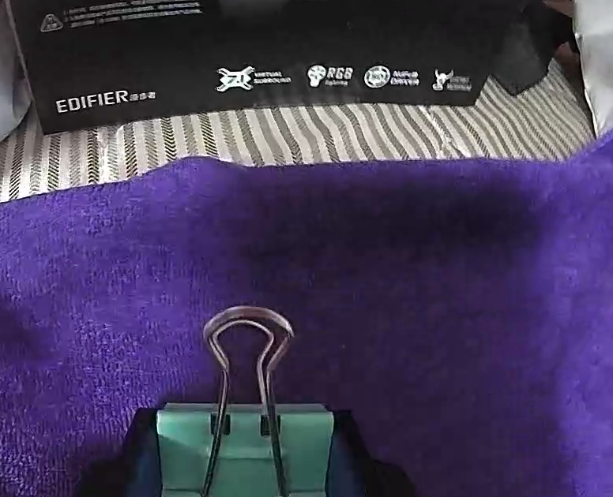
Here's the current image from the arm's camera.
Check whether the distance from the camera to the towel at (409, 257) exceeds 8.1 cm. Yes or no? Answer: yes
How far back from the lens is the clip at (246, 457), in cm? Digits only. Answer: 10.3
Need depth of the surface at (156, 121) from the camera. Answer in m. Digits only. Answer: 0.190
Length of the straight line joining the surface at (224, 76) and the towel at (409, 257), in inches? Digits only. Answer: 4.0
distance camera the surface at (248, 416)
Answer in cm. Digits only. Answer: 10.4
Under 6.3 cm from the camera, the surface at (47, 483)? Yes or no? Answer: no
